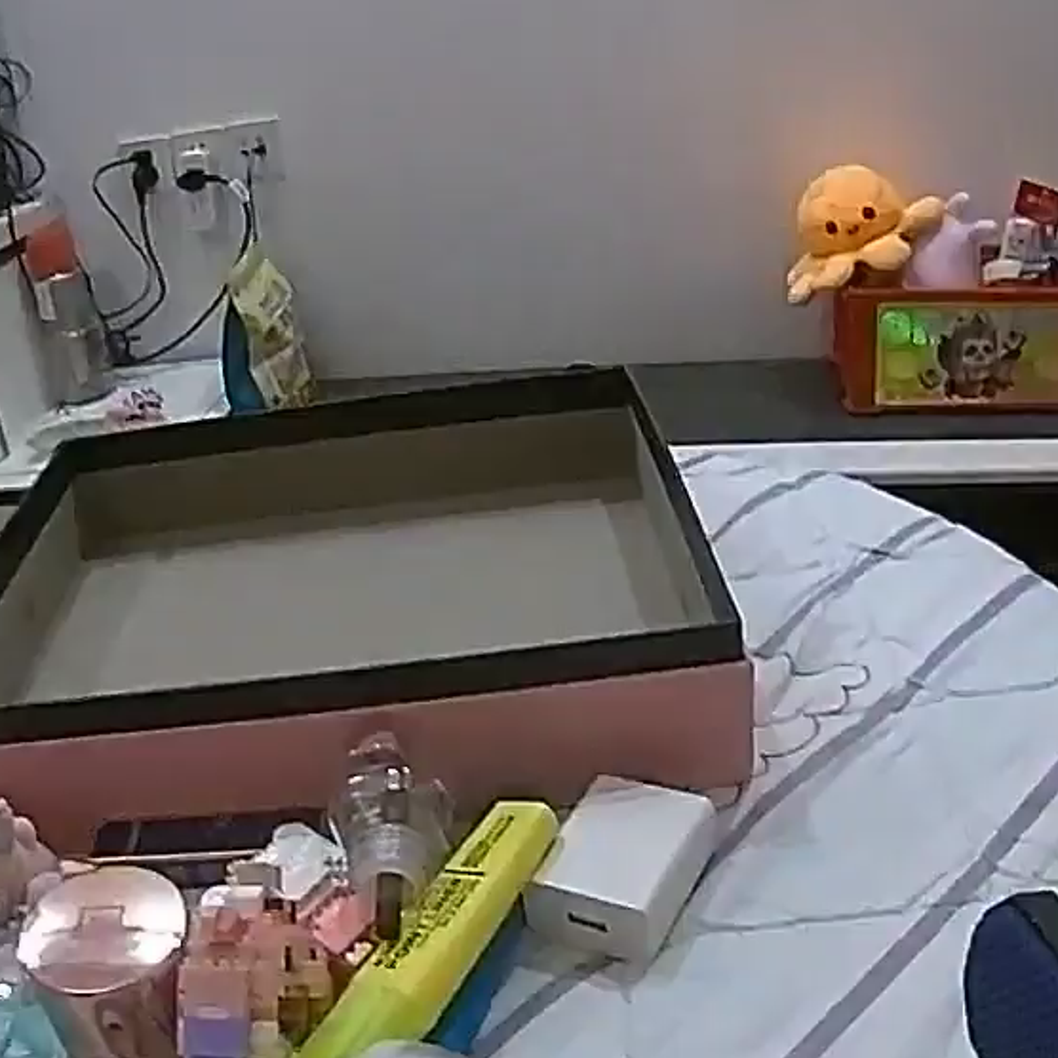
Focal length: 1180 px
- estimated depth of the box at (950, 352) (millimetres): 1313
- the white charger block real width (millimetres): 40
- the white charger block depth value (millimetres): 316
